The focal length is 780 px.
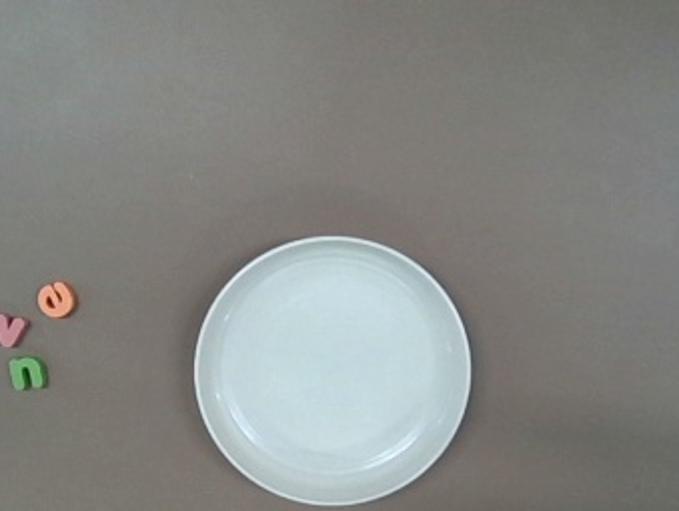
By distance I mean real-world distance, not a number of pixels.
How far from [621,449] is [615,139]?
0.229 meters

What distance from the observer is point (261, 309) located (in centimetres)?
56.3

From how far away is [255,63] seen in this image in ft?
1.840

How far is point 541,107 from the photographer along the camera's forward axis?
0.563 meters

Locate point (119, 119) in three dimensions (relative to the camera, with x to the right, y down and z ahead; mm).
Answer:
(-158, -97, 564)

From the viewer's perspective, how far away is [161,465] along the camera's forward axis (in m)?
0.581

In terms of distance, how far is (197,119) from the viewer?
564mm

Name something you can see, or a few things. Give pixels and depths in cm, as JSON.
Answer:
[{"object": "round cream-beige plate", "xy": [333, 371], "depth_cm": 57.0}, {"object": "brown tabletop", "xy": [633, 97], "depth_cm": 56.2}]

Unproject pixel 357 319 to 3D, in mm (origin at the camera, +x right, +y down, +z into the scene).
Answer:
(13, 48, 565)

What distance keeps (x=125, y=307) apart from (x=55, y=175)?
10.8 cm

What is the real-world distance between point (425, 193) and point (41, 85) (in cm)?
28.6

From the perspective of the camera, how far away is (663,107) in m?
0.562

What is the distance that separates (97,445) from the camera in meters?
0.580

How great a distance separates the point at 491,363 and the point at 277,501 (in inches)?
7.67

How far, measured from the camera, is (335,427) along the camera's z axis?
0.573 metres
